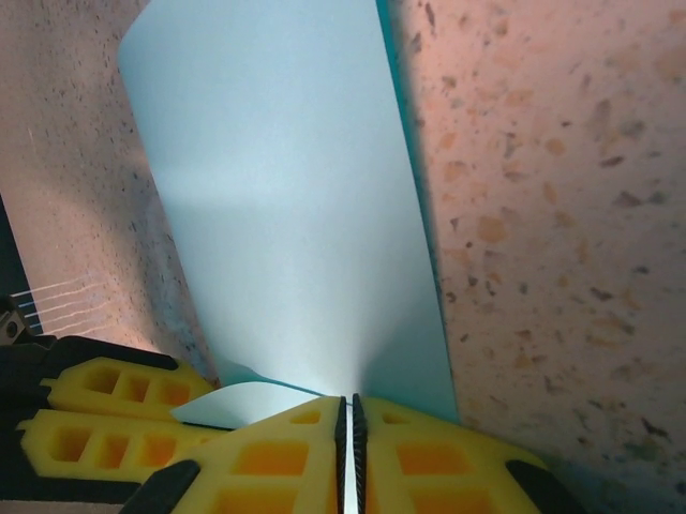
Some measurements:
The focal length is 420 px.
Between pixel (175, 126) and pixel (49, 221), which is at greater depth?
pixel (49, 221)

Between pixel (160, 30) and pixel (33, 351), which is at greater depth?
pixel (33, 351)

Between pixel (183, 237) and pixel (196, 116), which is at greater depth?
pixel (183, 237)

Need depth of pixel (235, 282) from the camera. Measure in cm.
12.3

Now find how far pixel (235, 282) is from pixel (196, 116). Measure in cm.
4.7

